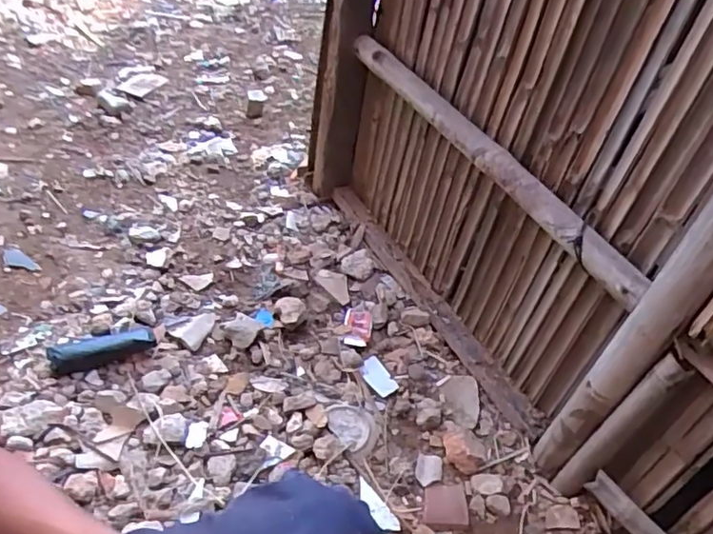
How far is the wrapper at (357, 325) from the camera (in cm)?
140.5
